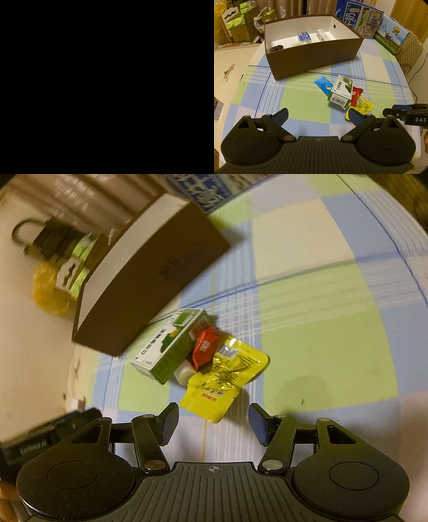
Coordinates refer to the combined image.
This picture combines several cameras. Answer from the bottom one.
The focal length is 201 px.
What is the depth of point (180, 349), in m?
0.25
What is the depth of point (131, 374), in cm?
36.6
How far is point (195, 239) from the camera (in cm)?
27.8
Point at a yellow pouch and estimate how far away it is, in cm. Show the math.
Pixel: (223, 380)
Edges: (197, 415), (247, 344)
Apparent size = √((247 − 197)² + (415 − 344)²) = 87 px
Physical size ≈ 10.2 cm
Depth = focal length × physical size ÷ apparent size = 201 × 10.2 ÷ 87 = 23.6 cm
